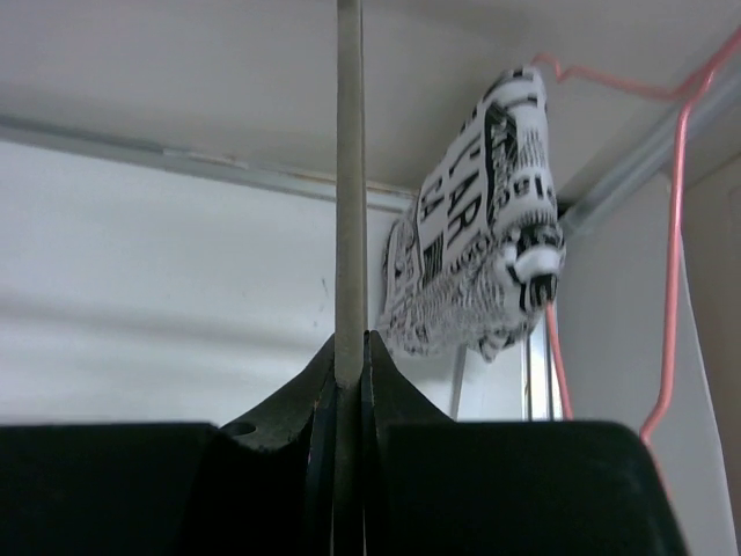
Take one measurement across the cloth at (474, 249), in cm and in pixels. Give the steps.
Real size ~ 22.3 cm
Edges: (466, 344), (489, 89)
Size in pixels = sqrt((489 - 466)**2 + (344 - 89)**2) = 256 px
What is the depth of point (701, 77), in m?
0.439
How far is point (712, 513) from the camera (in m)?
0.419
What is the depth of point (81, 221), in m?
0.539
